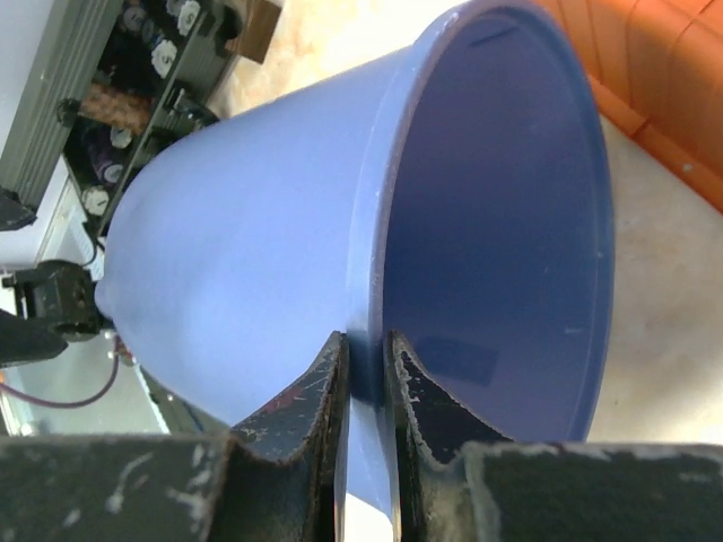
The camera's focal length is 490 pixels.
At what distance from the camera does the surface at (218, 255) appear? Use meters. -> around 0.190 meters
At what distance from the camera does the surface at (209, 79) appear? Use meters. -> around 0.544 meters
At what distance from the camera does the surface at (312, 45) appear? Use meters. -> around 0.479 meters
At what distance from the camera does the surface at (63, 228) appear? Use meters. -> around 0.811 meters
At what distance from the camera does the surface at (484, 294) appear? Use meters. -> around 0.279 meters
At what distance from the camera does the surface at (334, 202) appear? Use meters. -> around 0.151 meters
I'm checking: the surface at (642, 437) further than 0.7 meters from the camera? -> nope
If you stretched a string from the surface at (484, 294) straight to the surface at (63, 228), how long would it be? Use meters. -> around 0.772 meters
